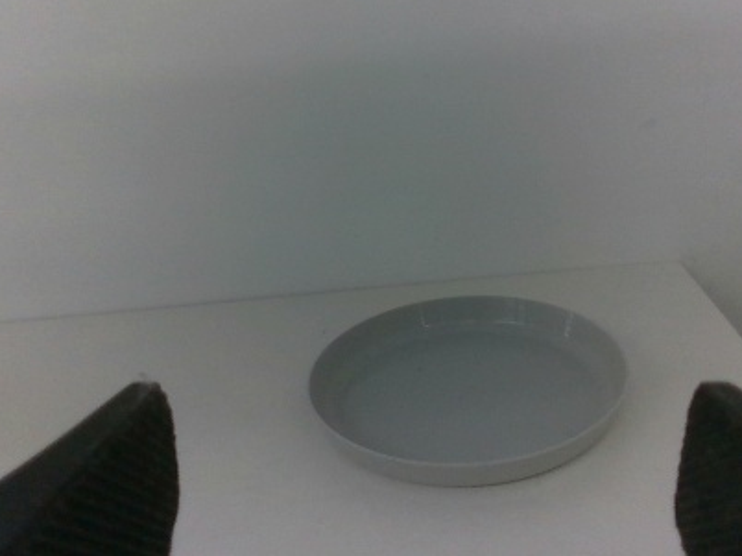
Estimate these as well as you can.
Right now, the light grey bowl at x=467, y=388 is 397 mm from the gripper tips.
